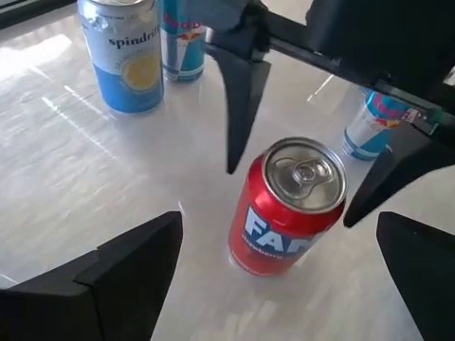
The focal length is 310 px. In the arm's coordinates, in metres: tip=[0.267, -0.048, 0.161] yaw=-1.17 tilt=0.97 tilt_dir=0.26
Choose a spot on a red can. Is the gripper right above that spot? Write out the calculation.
Red can: at (287, 206)
Where the gripper would land: (226, 316)
Gap right in the picture ~ 0.018 m
Gap up in the picture ~ 0.038 m
Picture right, in the arm's axes = (cos(yaw), sin(yaw)) = (cos(-1.17), sin(-1.17)) = (0.390, -0.921)
Picture up, in the arm's axes = (-sin(yaw), cos(yaw)) = (0.921, 0.390)
Move = gap right * picture right + gap up * picture up = 0.018 * (0.390, -0.921) + 0.038 * (0.921, 0.390) = (0.042, -0.002) m
New position = tip + move = (0.267, -0.048) + (0.042, -0.002) = (0.309, -0.050) m
Distance to move = sqrt(0.042**2 + (-0.002)**2) = 0.042 m
Lined up (within 0.02 m)? 0.042 >= 0.02, so no
